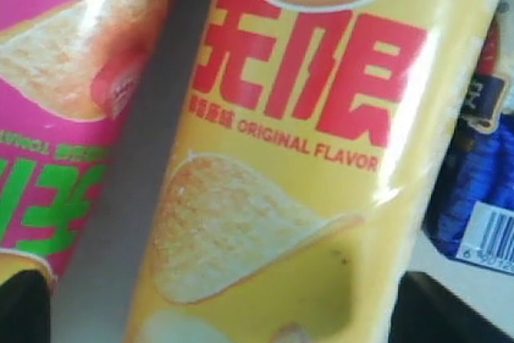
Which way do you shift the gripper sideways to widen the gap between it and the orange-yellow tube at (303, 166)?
left

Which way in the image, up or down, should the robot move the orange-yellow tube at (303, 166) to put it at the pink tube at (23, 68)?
up

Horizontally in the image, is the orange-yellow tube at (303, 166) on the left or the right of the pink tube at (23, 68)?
right

